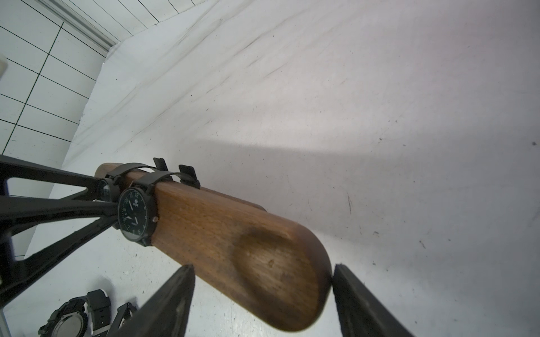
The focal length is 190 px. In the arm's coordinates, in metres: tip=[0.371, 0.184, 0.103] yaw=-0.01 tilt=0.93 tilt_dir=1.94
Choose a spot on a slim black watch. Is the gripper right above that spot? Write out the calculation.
Slim black watch: at (137, 208)
Where the gripper would land: (265, 275)
Offset right in the image ~ -0.107 m
Offset up in the image ~ 0.038 m
Image right, in the arm's axes = (cos(yaw), sin(yaw)) = (cos(-0.01), sin(-0.01)) = (1.000, -0.010)
Image up, in the arm's axes = (-sin(yaw), cos(yaw)) = (0.010, 1.000)
Move = offset right * image right + offset up * image up = -0.107 * (1.000, -0.010) + 0.038 * (0.010, 1.000) = (-0.107, 0.039) m
Goal = tip + move = (0.371, 0.184) + (-0.107, 0.039) = (0.264, 0.223) m
Distance to move = sqrt((-0.107)**2 + 0.039**2) = 0.114 m
Lined up (within 0.02 m)? 0.114 >= 0.02, so no
